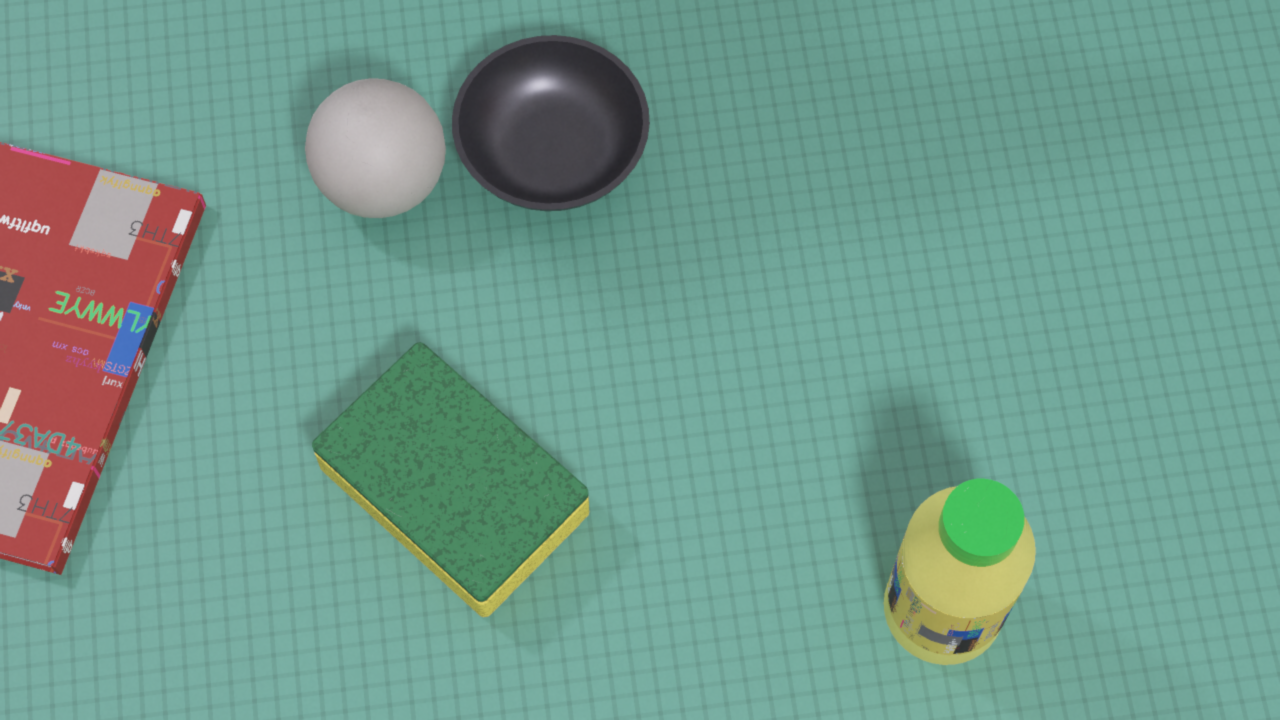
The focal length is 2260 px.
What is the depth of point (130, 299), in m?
0.971
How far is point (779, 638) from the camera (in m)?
0.926
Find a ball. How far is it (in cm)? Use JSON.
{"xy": [375, 148], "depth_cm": 94.9}
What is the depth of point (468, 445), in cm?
92.8
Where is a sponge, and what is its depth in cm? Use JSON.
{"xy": [452, 478], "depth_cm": 92.2}
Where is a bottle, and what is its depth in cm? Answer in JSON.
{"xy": [959, 572], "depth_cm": 83.8}
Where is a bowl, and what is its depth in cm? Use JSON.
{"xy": [550, 122], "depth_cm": 101.4}
